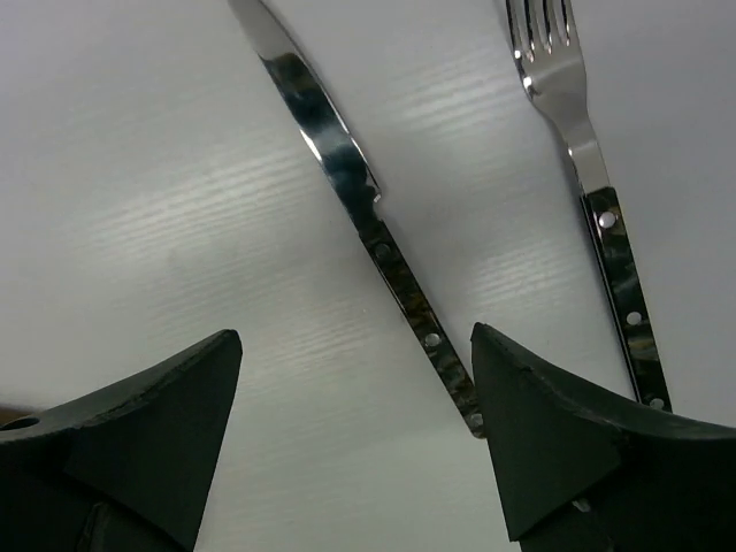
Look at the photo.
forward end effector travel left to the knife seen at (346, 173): 7.8 centimetres
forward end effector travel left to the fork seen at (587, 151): 7.7 centimetres
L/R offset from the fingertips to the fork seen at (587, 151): Right by 9.4 centimetres
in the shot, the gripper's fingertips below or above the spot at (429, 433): Above
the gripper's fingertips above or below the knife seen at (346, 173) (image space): Below
